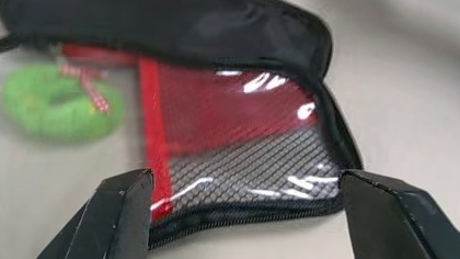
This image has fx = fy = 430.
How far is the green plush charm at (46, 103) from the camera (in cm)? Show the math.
True span ≈ 7.1 cm
Endpoints: (2, 103), (123, 103)
Span in the image = 123 − 2 = 121 px
Depth = focal length × true span ÷ span in the image = 430 × 7.1 ÷ 121 = 25.2 cm
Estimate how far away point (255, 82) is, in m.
0.284
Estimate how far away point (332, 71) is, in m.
0.315
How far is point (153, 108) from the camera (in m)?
0.256
